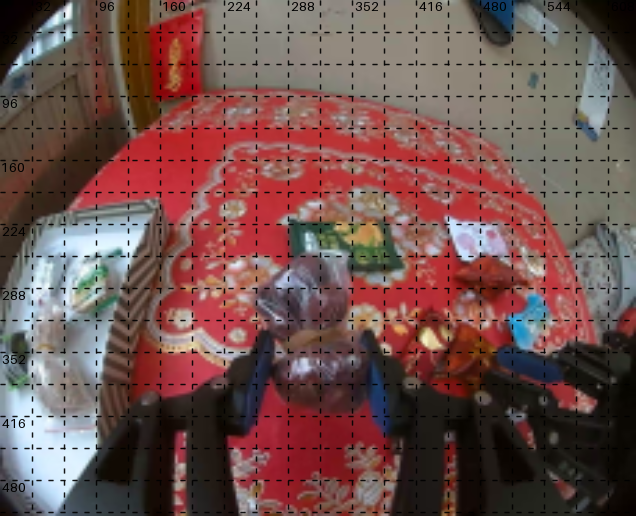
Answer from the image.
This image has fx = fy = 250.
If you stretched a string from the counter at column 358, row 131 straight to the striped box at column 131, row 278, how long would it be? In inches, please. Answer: About 14.7 inches
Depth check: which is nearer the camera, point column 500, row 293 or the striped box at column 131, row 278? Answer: The striped box at column 131, row 278
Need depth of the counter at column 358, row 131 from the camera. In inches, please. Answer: About 13.6 inches
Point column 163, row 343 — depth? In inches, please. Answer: About 5.6 inches
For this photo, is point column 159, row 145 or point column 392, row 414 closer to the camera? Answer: Point column 392, row 414
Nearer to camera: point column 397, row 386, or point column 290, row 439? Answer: Point column 397, row 386
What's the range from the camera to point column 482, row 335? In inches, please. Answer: About 6.9 inches
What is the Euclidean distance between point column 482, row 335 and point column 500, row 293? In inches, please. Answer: About 1.8 inches
